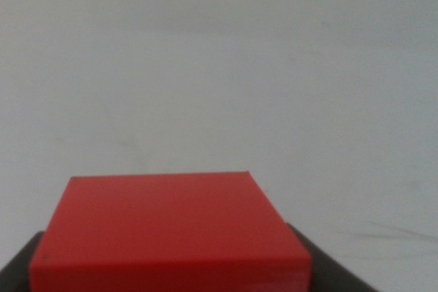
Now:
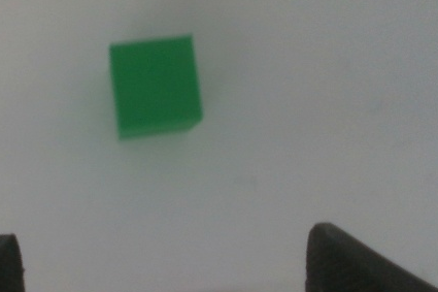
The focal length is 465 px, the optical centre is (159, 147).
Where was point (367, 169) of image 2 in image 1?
out of view
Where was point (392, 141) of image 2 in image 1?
out of view
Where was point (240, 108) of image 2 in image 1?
out of view
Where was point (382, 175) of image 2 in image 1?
out of view
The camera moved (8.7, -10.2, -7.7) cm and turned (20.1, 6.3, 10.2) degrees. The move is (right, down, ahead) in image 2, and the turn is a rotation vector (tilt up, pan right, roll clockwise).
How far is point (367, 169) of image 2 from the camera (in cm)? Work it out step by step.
Same point in image 1: out of view, so can't triangulate
Depth by eye ≈ 32.4 cm
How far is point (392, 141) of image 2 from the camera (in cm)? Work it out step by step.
Same point in image 1: out of view, so can't triangulate
Depth by eye ≈ 32.7 cm
